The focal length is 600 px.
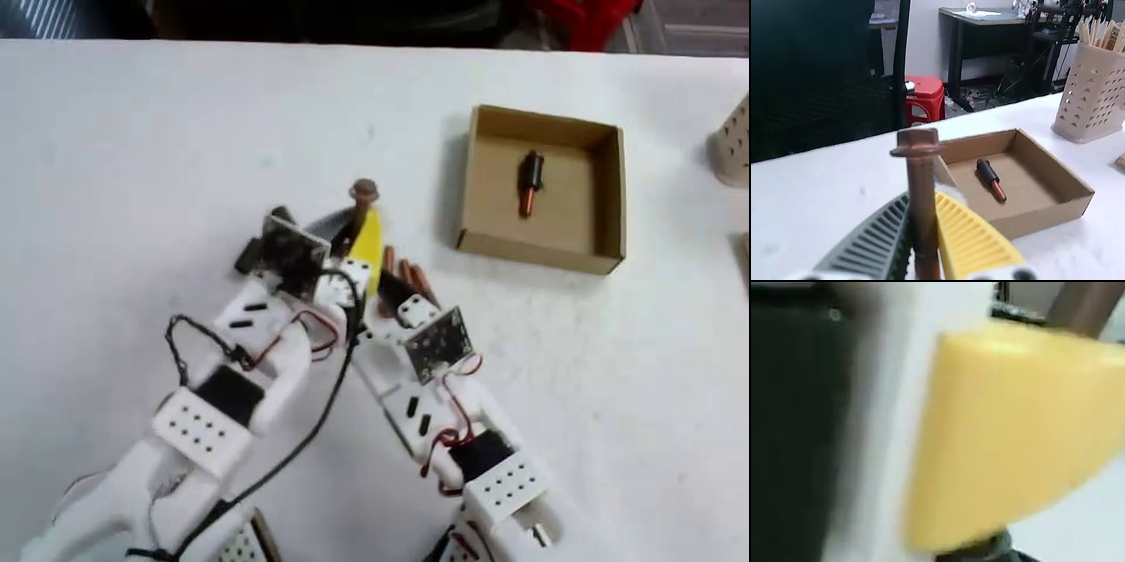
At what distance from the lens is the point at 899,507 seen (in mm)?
63

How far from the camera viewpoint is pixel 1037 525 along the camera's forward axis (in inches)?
13.60

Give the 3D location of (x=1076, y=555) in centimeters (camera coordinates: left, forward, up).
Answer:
(-7.5, 32.1, -7.3)

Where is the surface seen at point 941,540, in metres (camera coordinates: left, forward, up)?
(0.000, 0.067, -0.013)

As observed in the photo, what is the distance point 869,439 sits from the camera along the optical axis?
0.191ft

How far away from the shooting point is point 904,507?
64mm

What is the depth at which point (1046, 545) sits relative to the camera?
0.328 metres

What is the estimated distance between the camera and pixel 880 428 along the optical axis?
0.190 ft

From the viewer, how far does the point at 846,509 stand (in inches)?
2.41

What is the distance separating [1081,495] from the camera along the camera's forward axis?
37.7 cm

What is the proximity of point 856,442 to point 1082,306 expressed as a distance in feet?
0.170

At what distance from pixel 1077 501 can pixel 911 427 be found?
327 millimetres

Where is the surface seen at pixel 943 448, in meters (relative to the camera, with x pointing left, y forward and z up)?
(-0.001, 0.062, -0.003)

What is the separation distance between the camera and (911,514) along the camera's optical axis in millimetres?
65
